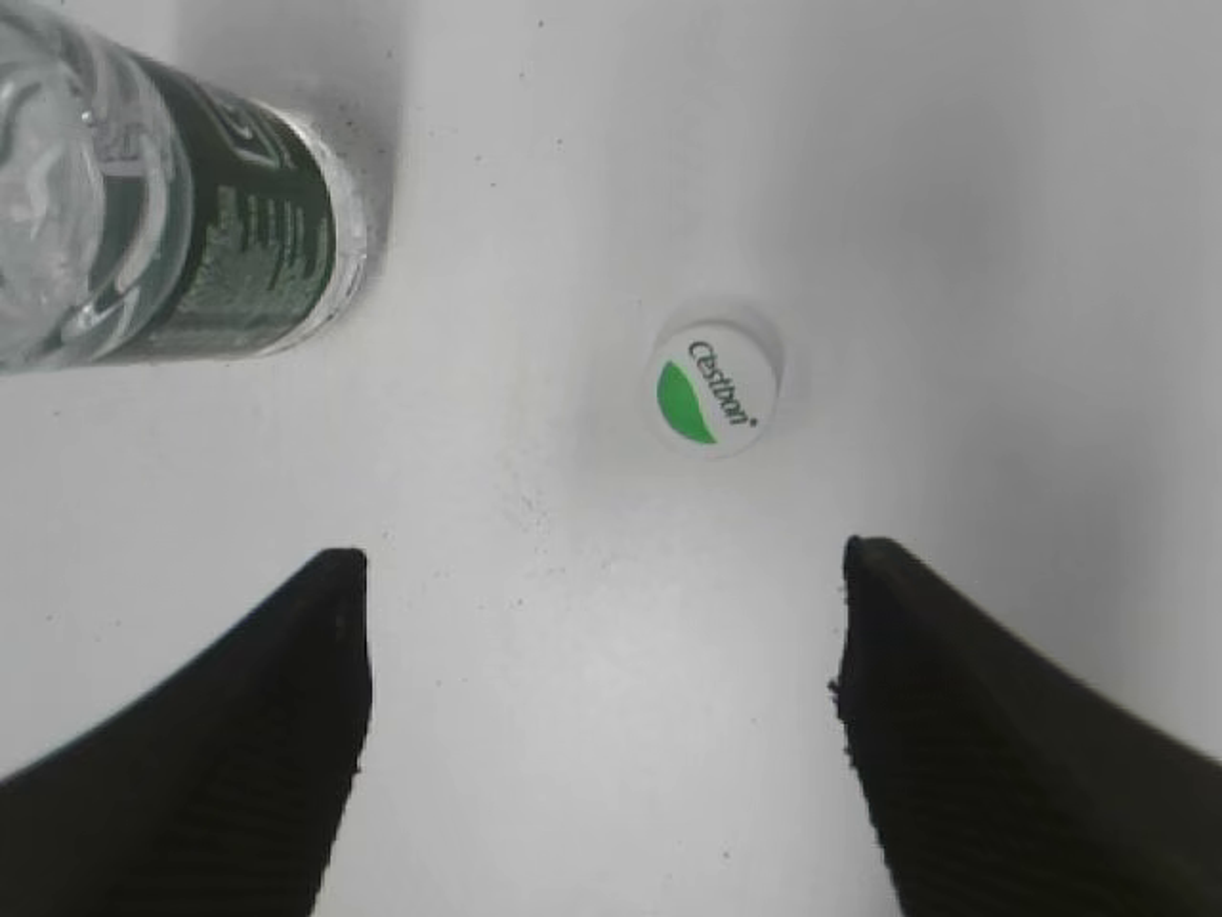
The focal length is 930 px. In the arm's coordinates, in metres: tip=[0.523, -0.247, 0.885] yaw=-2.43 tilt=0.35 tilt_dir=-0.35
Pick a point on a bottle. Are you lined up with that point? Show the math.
Bottle: pixel (180, 220)
Spot straight below the gripper: (677, 475)
Gap right in the image ≈ -0.074 m
Gap up in the image ≈ 0.053 m
Image right, in the arm's axes = (cos(yaw), sin(yaw)) = (cos(-2.43), sin(-2.43)) = (-0.757, -0.653)
Image up, in the arm's axes = (-sin(yaw), cos(yaw)) = (0.653, -0.757)
Move = gap right × image right + gap up × image up = -0.074 × (-0.757, -0.653) + 0.053 × (0.653, -0.757) = (0.091, 0.008) m
Goal = tip + move = (0.523, -0.247) + (0.091, 0.008) = (0.614, -0.239) m
Length of the move = √(0.091² + 0.008²) = 0.091 m
Lined up (within 0.02 m)? 0.091 ≥ 0.02, so no
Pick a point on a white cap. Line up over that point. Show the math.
White cap: pixel (711, 373)
Spot straight below the gripper: (677, 475)
Gap right in the image ≈ 0.009 m
Gap up in the image ≈ 0.025 m
Image right, in the arm's axes = (cos(yaw), sin(yaw)) = (cos(-2.43), sin(-2.43)) = (-0.757, -0.653)
Image up, in the arm's axes = (-sin(yaw), cos(yaw)) = (0.653, -0.757)
Move = gap right × image right + gap up × image up = 0.009 × (-0.757, -0.653) + 0.025 × (0.653, -0.757) = (0.010, -0.025) m
Goal = tip + move = (0.523, -0.247) + (0.010, -0.025) = (0.533, -0.272) m
Length of the move = √(0.010² + (-0.025)²) = 0.027 m
Lined up to begin with (within 0.02 m)? 0.027 ≥ 0.02, so no
